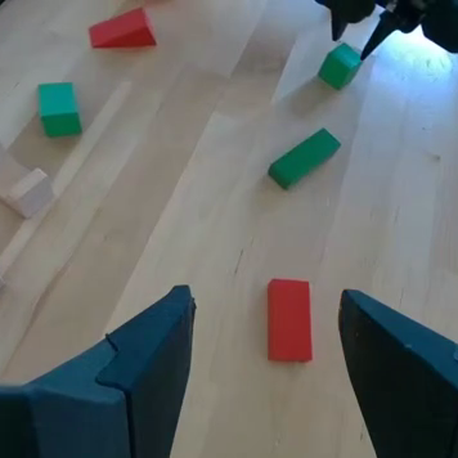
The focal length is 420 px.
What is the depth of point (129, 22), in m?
0.425
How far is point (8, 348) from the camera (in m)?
0.284
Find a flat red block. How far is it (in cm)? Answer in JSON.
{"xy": [288, 319], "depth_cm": 32.0}
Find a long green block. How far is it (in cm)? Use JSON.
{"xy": [302, 153], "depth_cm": 39.4}
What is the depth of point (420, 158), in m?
0.438
